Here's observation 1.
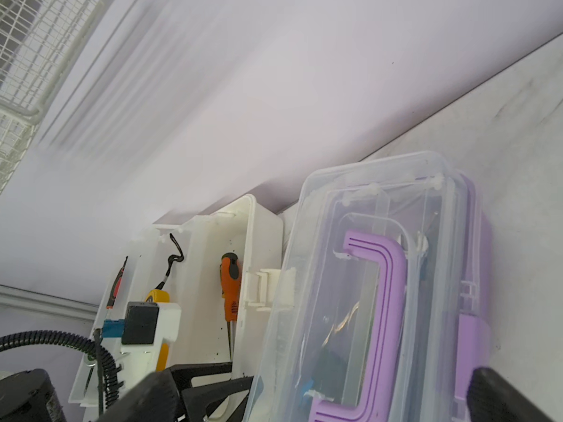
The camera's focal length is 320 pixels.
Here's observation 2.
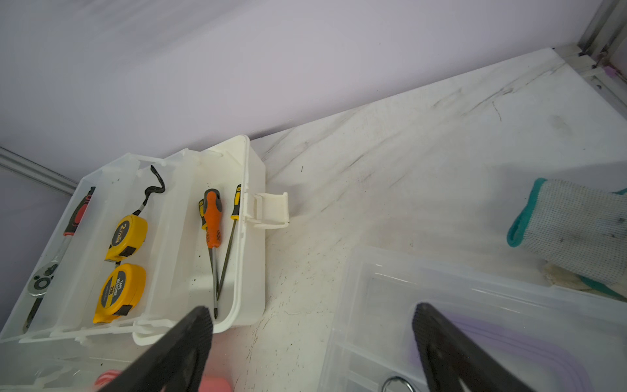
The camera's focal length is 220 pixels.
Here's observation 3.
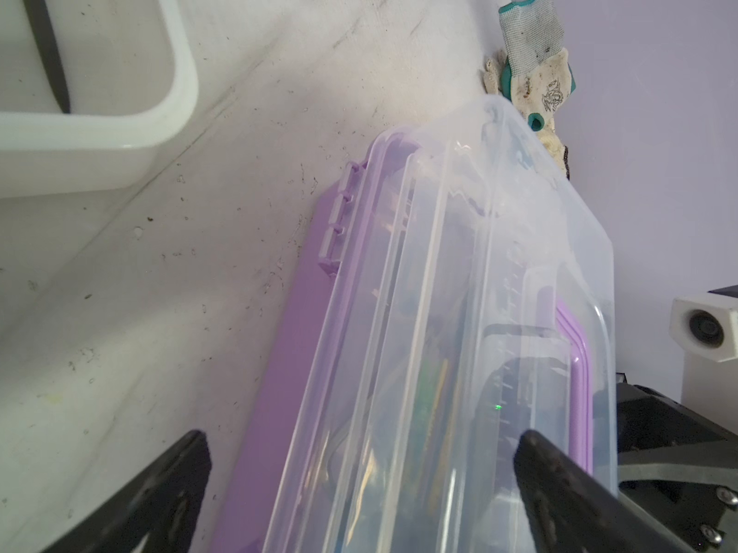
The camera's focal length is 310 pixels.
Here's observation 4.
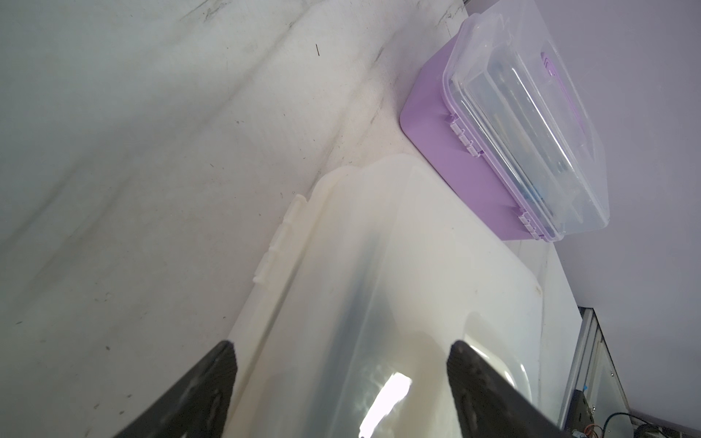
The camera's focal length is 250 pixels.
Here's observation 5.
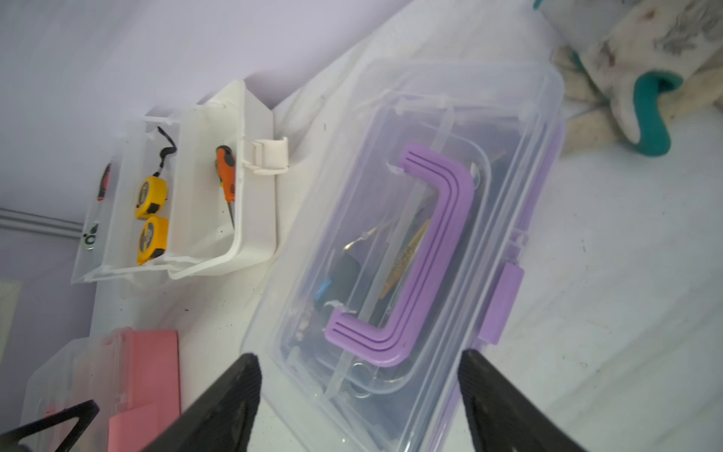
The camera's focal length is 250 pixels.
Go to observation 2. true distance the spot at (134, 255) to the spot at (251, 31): 36.9 cm
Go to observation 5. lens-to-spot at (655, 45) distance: 17.5 cm
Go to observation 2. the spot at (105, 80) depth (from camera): 39.3 cm
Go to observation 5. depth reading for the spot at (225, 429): 7.5 cm
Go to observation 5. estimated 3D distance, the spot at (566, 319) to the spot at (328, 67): 46.6 cm
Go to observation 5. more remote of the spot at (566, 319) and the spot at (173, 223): the spot at (173, 223)
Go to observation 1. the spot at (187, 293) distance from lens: 50.5 cm
